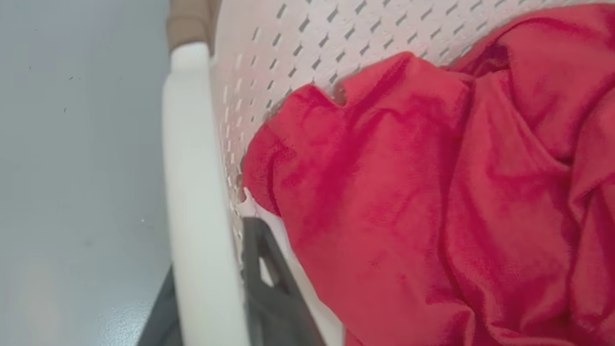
So how far is the surface at (113, 234) from the crumpled red cloth at pixel (469, 196)? Answer in centimeters. Answer: 17.0 cm.
What is the distance between the camera and the surface at (444, 190)? Answer in centimeters. Answer: 20.9 cm.
How much distance separates the camera from the crumpled red cloth at pixel (469, 196)? Answer in centimeters. Answer: 20.0 cm.
In this photo, does the surface at (32, 241) lie less than 8 cm from the point the shot was taken from? Write 1 for yes and 0 for no. Answer: 0
How far apart, point to point, are the surface at (533, 48) and the surface at (32, 241)? Answer in centimeters. Answer: 25.4 cm.
From where this photo was taken, how far away is the surface at (113, 234)? Answer in centimeters. Answer: 20.8 cm.
how far is the surface at (516, 69) from the surface at (444, 190) in real life
Answer in centimeters. Answer: 6.1 cm.
